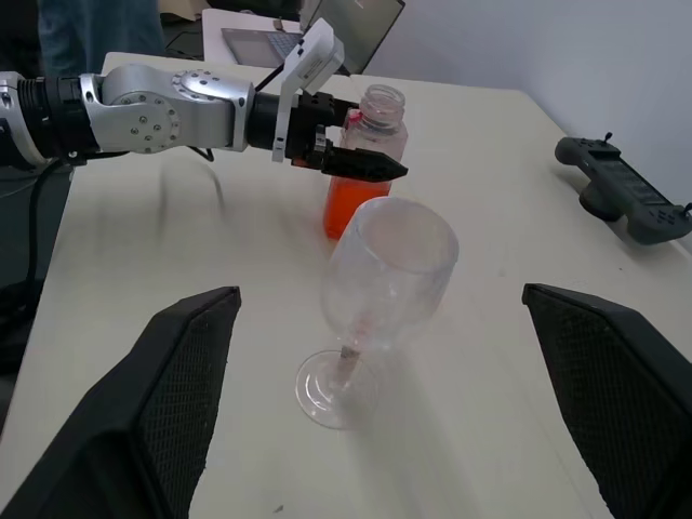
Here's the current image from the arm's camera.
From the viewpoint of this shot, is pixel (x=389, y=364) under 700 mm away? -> yes
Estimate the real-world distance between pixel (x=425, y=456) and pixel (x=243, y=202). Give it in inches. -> 12.1
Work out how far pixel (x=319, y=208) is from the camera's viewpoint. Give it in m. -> 0.487
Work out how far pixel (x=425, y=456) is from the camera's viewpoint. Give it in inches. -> 12.5
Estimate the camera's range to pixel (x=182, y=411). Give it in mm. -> 69
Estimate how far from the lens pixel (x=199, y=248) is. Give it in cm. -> 40.6
